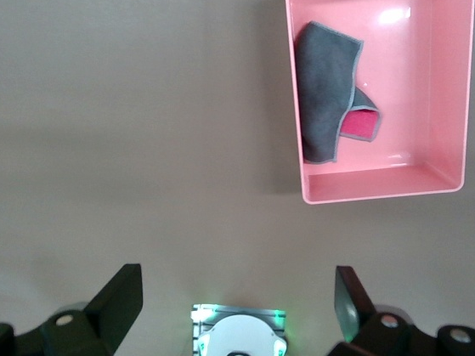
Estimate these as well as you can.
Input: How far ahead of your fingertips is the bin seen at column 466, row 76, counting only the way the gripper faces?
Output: Something like 11.9 in.
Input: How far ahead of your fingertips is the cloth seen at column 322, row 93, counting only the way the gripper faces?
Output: Something like 14.9 in.
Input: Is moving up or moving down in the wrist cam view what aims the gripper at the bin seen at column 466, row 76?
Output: Move up in the image.
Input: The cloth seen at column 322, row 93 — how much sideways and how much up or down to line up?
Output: The move is 4.3 in right and 4.5 in up.
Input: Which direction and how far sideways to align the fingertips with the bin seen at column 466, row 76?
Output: Around 11.6 in right.
